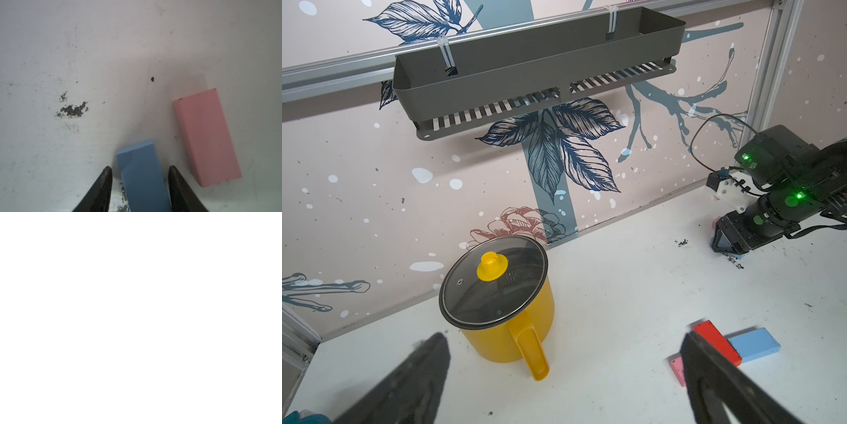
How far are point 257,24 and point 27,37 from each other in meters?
0.200

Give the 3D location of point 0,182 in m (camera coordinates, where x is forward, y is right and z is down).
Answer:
(0.104, -0.124, 0.063)

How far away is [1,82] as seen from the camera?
4.21 inches

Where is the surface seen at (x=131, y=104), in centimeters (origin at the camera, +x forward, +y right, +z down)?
(10.1, -0.8, -0.1)

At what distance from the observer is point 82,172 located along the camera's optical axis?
0.102 metres

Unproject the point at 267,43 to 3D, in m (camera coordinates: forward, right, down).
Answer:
(0.097, 0.103, -0.048)

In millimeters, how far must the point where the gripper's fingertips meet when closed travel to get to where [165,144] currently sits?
29

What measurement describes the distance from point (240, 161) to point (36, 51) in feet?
0.640

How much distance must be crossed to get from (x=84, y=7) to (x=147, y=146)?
0.125 m

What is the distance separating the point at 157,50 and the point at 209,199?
0.398 feet

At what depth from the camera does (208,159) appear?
0.276 ft

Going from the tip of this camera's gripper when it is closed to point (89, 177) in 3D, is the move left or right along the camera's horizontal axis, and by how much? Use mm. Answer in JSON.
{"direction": "left", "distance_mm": 43}

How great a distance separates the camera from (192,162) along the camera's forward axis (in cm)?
8.9

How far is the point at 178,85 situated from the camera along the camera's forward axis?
10.0cm

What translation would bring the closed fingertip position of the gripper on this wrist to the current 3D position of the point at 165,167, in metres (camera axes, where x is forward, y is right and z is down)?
(0.003, 0.021, -0.003)

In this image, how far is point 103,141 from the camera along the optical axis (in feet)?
0.333

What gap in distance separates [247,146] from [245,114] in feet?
0.080

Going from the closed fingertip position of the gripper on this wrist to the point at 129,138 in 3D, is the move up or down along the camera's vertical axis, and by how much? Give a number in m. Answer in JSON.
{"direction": "up", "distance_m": 0.024}

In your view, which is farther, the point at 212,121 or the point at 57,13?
the point at 57,13

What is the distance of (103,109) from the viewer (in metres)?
0.102

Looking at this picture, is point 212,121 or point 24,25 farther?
point 24,25

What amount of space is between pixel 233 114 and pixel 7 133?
0.640 feet

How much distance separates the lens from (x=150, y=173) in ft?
0.277

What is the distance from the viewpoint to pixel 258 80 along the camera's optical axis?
0.096 metres
